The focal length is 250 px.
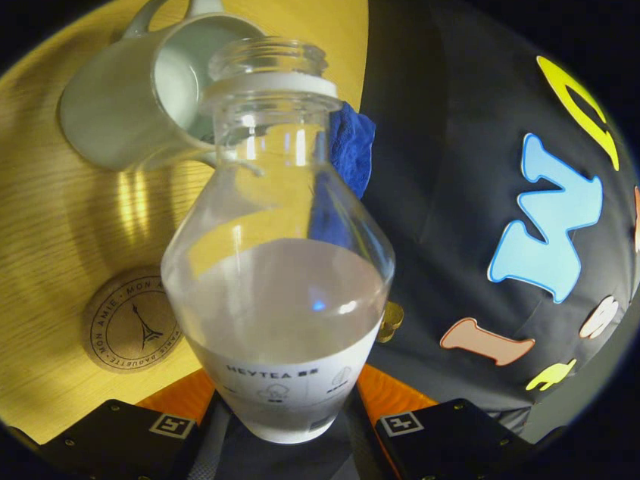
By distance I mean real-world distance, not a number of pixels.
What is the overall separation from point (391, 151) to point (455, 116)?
0.503ft

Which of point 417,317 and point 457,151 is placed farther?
point 417,317

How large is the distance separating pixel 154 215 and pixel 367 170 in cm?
36.4

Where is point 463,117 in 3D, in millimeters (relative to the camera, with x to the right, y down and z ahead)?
(263, -248, 317)

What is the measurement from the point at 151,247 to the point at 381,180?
0.391 m

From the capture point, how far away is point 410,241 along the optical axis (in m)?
0.436

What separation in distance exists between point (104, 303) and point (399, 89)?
20.03 inches

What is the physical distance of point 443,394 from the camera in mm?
516

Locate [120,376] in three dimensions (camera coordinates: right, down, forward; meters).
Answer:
(-0.164, 0.130, 0.116)

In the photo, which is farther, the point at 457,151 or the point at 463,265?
the point at 463,265

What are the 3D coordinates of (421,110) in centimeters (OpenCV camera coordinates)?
(19.0, -26.3, 34.3)

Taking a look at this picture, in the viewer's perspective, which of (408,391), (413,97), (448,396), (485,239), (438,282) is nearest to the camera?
(408,391)

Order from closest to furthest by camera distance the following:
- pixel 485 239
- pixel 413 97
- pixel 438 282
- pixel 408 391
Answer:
pixel 408 391 < pixel 413 97 < pixel 485 239 < pixel 438 282

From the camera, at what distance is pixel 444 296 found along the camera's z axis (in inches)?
17.47

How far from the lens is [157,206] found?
0.114 meters

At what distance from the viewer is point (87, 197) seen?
0.072 meters

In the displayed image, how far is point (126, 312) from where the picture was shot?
0.097 meters

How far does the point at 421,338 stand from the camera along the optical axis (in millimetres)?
494

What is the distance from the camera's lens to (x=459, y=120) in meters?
0.323

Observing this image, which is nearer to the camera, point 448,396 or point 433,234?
point 433,234

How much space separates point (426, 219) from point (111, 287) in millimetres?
449

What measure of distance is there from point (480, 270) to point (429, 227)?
0.149 meters

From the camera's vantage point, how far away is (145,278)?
0.109 metres
